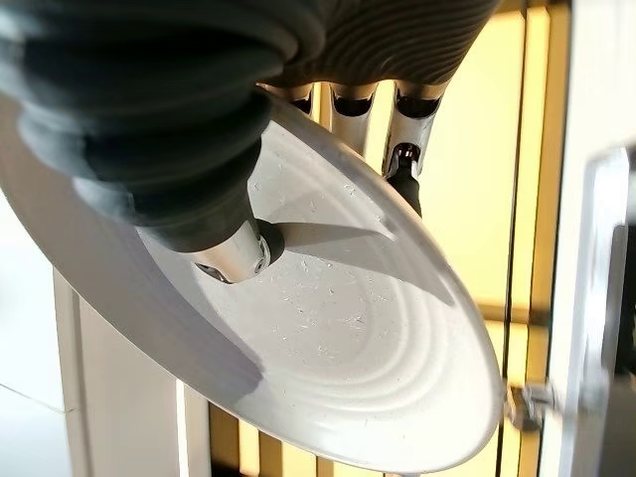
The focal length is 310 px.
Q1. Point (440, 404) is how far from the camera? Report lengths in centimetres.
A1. 13.8 cm.

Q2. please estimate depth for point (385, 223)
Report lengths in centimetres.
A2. 8.8 cm.

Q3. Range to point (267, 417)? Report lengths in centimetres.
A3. 21.2 cm.

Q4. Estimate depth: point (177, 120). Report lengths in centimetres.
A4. 5.0 cm.

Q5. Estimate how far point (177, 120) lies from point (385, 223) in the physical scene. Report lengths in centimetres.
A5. 5.9 cm.

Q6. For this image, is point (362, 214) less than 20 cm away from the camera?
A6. Yes.

